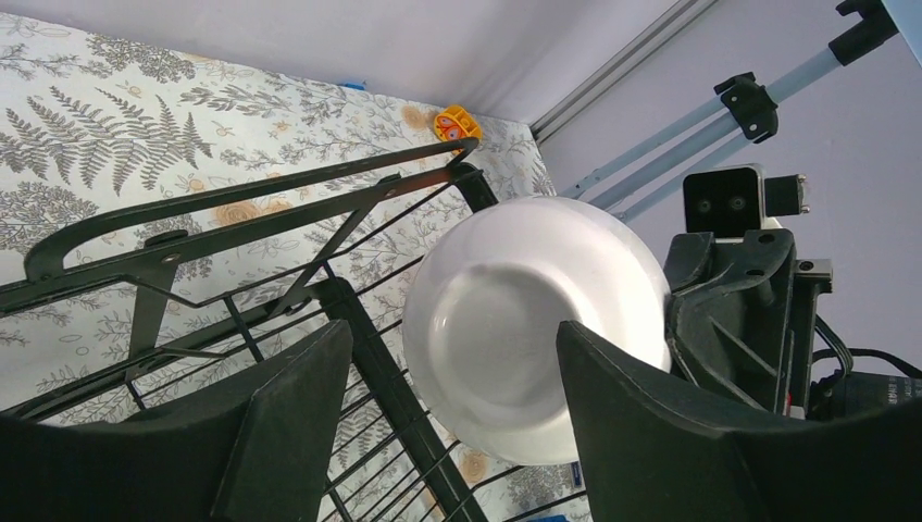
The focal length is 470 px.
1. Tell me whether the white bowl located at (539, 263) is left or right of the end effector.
Right
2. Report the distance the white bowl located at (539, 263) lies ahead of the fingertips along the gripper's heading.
Around 2.3 centimeters
